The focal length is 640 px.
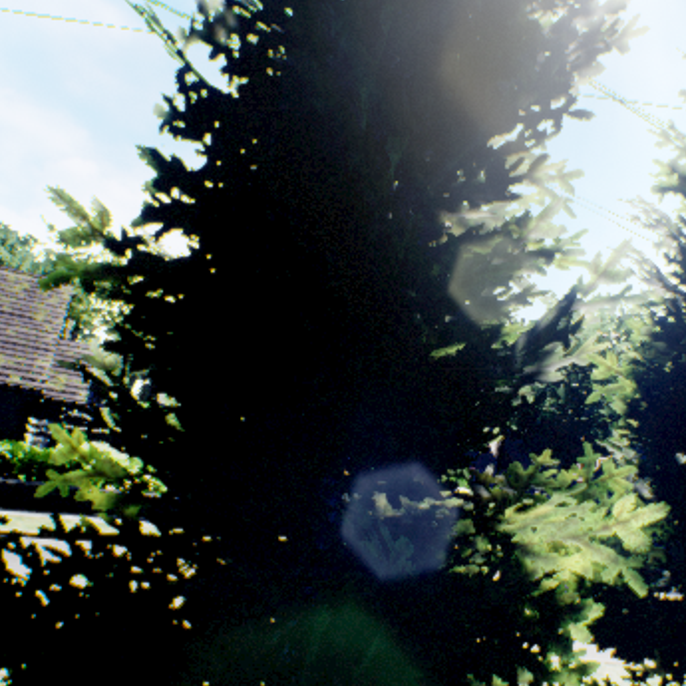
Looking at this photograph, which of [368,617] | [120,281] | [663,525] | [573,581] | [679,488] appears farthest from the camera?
[663,525]

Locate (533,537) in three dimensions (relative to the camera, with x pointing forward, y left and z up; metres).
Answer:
(4.37, -1.40, -1.43)

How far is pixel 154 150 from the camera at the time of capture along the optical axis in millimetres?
4800

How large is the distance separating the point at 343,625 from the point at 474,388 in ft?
6.58

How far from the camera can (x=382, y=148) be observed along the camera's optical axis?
5295 millimetres

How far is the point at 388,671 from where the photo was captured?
3596mm

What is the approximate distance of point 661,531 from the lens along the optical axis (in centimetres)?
845

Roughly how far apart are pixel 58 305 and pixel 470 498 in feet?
82.7

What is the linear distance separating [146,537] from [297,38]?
13.2 feet

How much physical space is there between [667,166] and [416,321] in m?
6.20

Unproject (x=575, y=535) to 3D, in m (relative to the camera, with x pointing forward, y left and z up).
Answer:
(4.22, -1.66, -1.38)

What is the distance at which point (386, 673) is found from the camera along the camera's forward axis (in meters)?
3.57

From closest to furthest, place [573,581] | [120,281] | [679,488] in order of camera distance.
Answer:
[120,281], [573,581], [679,488]

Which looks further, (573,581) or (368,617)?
(573,581)

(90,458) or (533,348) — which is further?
(90,458)

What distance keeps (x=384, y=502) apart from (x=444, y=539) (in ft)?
2.96

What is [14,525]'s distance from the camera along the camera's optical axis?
17.3 m

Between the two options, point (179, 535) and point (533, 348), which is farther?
point (179, 535)

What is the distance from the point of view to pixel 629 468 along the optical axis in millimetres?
5067

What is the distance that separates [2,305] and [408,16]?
2397cm

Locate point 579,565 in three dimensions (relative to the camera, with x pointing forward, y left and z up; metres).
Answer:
(4.15, -1.67, -1.57)

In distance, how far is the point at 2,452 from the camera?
20.5 metres

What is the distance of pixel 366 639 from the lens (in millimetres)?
3584
